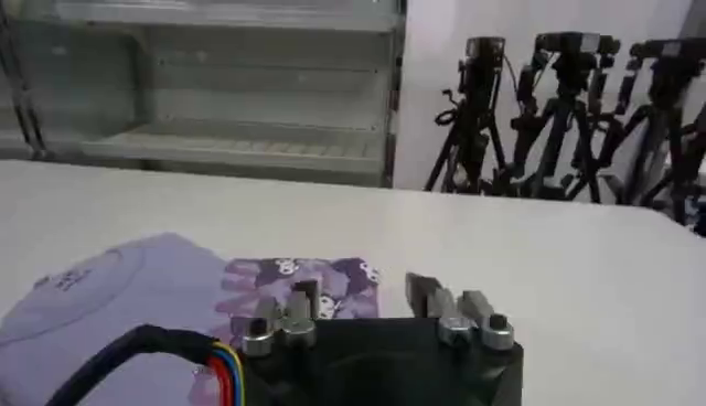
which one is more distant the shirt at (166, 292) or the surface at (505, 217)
The surface at (505, 217).
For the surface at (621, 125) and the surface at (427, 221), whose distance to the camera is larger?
The surface at (621, 125).
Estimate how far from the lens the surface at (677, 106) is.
40.7in.
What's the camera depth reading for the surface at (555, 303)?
14.1in.
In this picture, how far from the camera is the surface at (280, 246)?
17.2in.
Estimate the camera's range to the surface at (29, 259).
15.3in.
